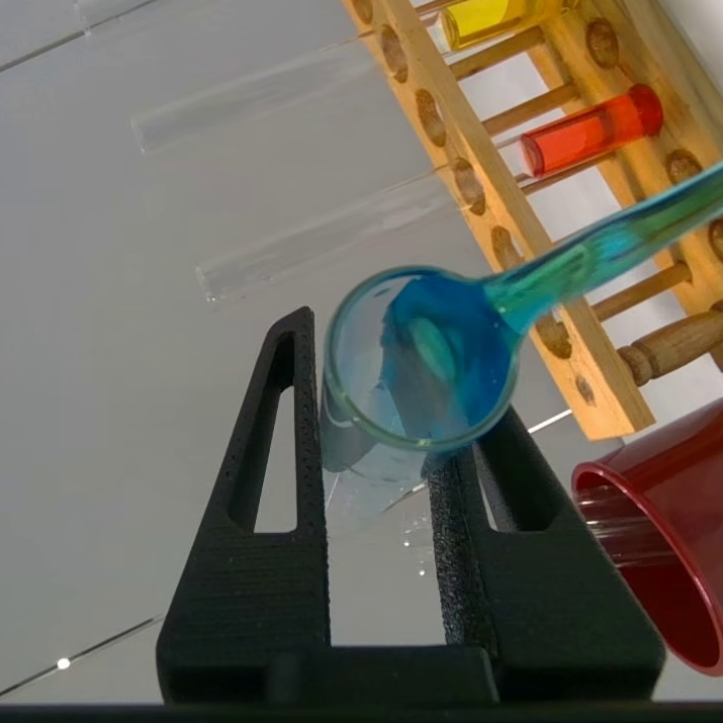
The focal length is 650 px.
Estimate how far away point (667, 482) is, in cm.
21.8
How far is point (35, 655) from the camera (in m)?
0.41
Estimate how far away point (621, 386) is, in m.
0.21
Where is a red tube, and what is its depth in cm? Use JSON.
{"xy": [585, 134], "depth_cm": 23.4}
